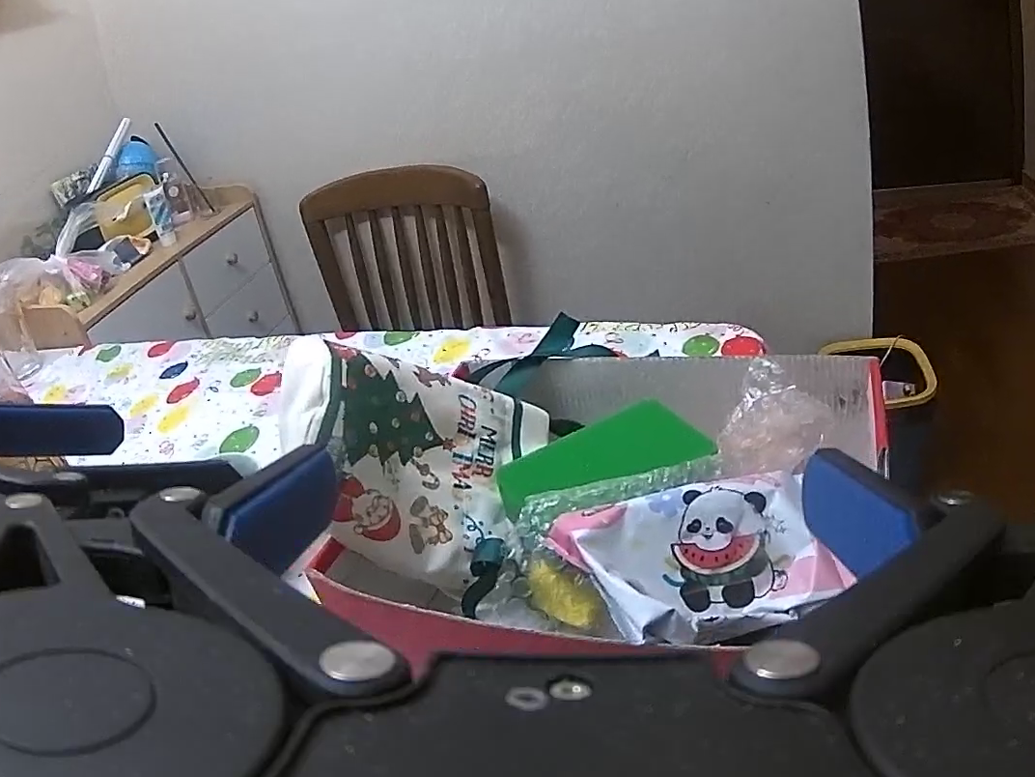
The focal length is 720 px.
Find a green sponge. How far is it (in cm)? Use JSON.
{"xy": [644, 436], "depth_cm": 38.4}
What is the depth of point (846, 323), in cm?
143.7
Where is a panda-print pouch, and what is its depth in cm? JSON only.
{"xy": [703, 562], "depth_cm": 29.0}
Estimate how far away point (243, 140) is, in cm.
143.9
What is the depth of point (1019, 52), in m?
2.49
